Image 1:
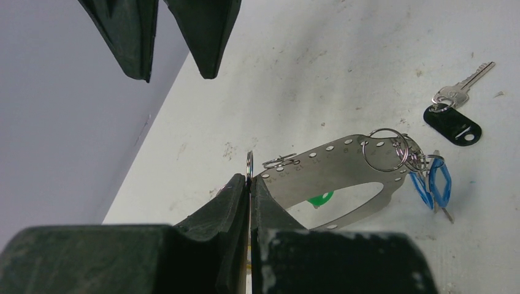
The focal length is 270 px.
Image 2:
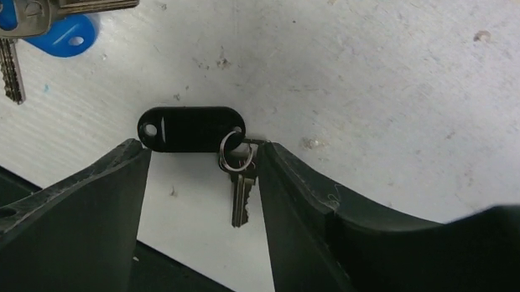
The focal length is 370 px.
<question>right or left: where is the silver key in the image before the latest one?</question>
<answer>Right.</answer>
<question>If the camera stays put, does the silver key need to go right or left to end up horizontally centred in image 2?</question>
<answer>Right.</answer>
